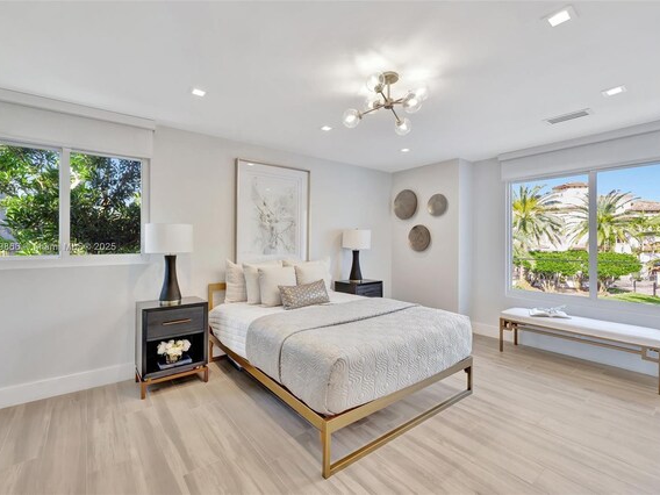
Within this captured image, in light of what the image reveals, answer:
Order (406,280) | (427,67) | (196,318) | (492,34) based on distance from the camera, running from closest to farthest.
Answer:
(492,34)
(427,67)
(196,318)
(406,280)

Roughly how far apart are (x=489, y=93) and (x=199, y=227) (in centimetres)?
316

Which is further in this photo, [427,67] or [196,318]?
[196,318]

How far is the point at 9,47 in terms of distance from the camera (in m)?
2.04

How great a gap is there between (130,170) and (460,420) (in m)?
3.86

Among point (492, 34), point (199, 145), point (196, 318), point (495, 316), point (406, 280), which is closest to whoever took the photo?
point (492, 34)

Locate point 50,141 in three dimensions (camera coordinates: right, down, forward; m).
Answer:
(-2.46, -0.94, 2.86)

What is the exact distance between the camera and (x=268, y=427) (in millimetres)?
2337

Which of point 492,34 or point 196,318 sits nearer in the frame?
point 492,34

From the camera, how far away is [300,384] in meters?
2.06

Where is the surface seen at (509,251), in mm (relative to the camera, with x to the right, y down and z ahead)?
(2559, 58, 4394)

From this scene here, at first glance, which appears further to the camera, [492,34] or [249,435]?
[249,435]

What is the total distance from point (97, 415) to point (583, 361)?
4857 mm

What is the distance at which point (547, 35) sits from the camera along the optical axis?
1.81 metres

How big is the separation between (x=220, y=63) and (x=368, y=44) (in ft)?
3.37

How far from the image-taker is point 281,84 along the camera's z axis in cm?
245

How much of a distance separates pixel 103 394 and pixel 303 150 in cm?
339

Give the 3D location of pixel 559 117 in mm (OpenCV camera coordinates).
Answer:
(2235, -1259, 2990)

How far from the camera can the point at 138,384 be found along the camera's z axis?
10.1ft

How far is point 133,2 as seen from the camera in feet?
5.42

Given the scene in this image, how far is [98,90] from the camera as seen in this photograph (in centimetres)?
261

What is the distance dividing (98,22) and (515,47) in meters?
2.46

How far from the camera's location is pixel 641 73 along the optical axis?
7.15ft
